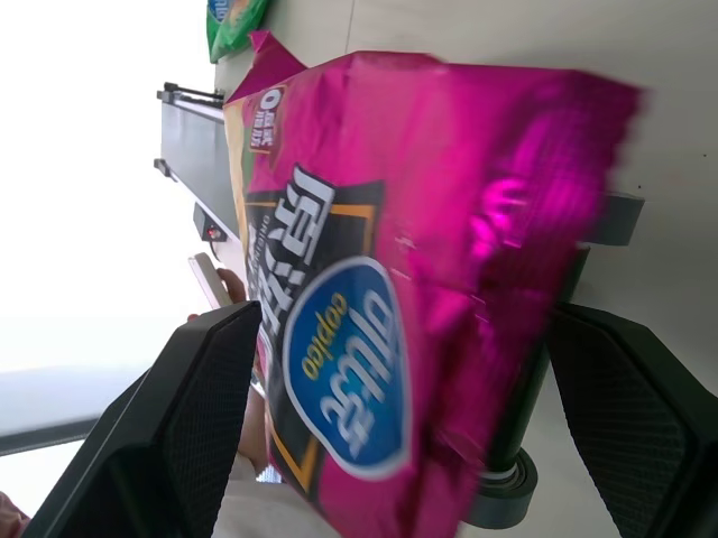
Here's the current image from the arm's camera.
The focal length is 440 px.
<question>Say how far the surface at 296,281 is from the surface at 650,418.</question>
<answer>8.4 cm</answer>
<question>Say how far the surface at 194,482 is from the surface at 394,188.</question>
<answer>6.3 cm</answer>
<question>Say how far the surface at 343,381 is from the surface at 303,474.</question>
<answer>2.9 cm</answer>
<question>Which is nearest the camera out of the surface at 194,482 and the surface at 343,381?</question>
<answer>The surface at 194,482</answer>
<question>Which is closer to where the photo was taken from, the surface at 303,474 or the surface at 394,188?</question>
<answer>The surface at 394,188</answer>
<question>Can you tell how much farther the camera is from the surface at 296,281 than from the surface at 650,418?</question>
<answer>5.5 cm</answer>
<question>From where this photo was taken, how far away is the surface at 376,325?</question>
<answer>9.5 cm</answer>
